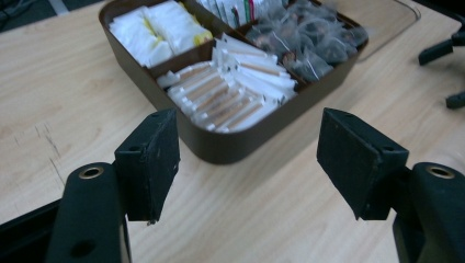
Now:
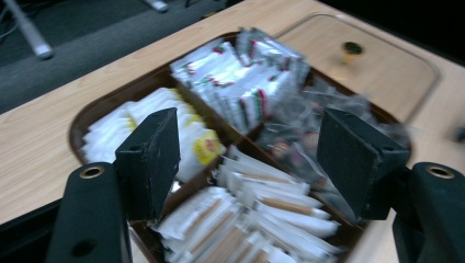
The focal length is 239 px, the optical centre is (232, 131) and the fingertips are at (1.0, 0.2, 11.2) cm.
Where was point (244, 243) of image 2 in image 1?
[223, 83]
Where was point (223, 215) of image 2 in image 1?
[210, 71]
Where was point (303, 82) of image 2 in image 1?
[288, 2]
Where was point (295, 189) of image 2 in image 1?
[268, 60]
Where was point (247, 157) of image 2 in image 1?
[234, 40]
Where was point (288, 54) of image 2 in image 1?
out of view
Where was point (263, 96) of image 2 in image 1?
[253, 4]
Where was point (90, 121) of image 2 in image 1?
[115, 13]
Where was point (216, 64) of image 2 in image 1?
out of view
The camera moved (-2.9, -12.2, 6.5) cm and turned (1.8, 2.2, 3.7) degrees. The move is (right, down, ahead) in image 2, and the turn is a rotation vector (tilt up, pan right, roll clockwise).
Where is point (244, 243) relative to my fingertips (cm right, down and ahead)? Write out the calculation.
In image 1: (223, 83)
Lens distortion: small
Without the rotation = (223, 83) rotated by (-1.8, -2.2, -3.7) degrees = (211, 92)
Parallax in y = 92 - 243 = -151 px
Pixels from centre = 92 - 131 = -39 px
Depth = (focal length · move down - pixels from centre · move ahead) / parallax = (239 · (-12.2) - (-39) · 6.5) / (-151) = (-2915.8 - (-253.5)) / (-151) = -2662.3 / (-151) = 17.6 cm
Right of the camera = (x - centre x) · depth / focal length = (244 - 232) · 17.6 / 239 = 0.9 cm
Down from the camera = (y - centre y) · depth / focal length = (243 - 131) · 17.6 / 239 = 8.2 cm
Offset = (right, down, depth) - fingertips = (0.9, 8.2, 17.6) - (1.0, 0.2, 11.2) = (-0.1, 8.0, 6.4) cm
Would closing now pinch that exact spot? no
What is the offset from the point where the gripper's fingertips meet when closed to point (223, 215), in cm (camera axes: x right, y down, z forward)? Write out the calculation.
In image 1: (210, 71)
Lens distortion: small
Without the rotation = (210, 71) rotated by (-1.8, -2.2, -3.7) degrees = (197, 80)
Parallax in y = 80 - 215 = -135 px
Pixels from centre = 80 - 131 = -51 px
Depth = (focal length · move down - pixels from centre · move ahead) / parallax = (239 · (-12.2) - (-51) · 6.5) / (-135) = (-2915.8 - (-331.5)) / (-135) = -2584.3 / (-135) = 19.1 cm
Right of the camera = (x - centre x) · depth / focal length = (223 - 232) · 19.1 / 239 = -0.7 cm
Down from the camera = (y - centre y) · depth / focal length = (215 - 131) · 19.1 / 239 = 6.7 cm
Offset = (right, down, depth) - fingertips = (-0.7, 6.7, 19.1) - (1.0, 0.2, 11.2) = (-1.7, 6.5, 7.9) cm
Would closing now pinch that exact spot? no
